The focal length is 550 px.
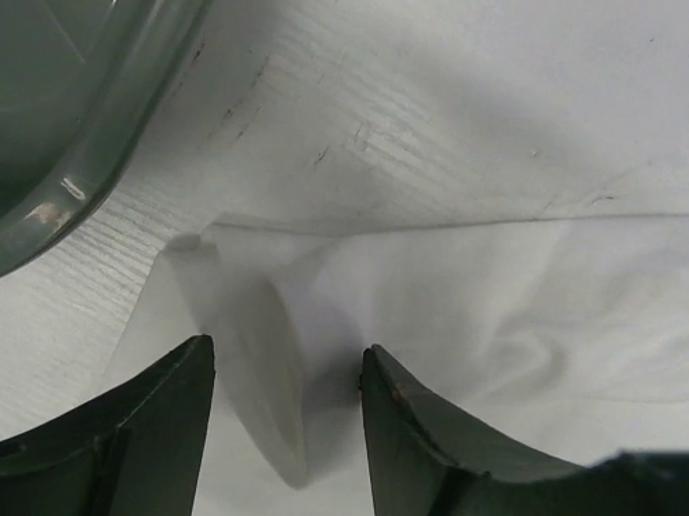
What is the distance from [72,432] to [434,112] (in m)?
0.118

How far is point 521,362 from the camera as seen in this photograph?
173mm

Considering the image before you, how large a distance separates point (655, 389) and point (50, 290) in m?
0.192

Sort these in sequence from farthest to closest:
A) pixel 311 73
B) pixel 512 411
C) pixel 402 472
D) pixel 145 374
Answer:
1. pixel 512 411
2. pixel 311 73
3. pixel 145 374
4. pixel 402 472

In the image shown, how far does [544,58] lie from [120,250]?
128 millimetres

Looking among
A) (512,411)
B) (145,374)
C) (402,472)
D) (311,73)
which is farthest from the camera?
(512,411)

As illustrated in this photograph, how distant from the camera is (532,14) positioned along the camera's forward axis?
147 mm

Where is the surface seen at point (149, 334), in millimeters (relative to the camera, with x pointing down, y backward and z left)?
(23, -160, 59)

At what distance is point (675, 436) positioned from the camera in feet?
0.606

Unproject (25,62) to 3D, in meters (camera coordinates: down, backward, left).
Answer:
(-0.051, -0.138, 0.083)

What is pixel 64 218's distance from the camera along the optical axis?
91 millimetres

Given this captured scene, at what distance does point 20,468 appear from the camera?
0.058 m

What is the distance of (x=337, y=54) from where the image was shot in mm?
146

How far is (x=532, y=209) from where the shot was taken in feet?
0.527

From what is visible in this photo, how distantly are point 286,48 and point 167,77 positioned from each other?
0.204 feet

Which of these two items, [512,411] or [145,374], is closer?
[145,374]

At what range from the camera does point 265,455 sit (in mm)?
174

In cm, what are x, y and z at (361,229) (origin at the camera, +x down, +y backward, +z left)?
(-0.8, -15.8, -0.5)

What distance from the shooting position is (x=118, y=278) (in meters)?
0.156

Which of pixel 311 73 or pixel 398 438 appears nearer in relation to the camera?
pixel 398 438

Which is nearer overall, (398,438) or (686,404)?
(398,438)

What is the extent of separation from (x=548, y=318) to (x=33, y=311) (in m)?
0.156

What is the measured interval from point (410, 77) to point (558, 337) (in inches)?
3.55
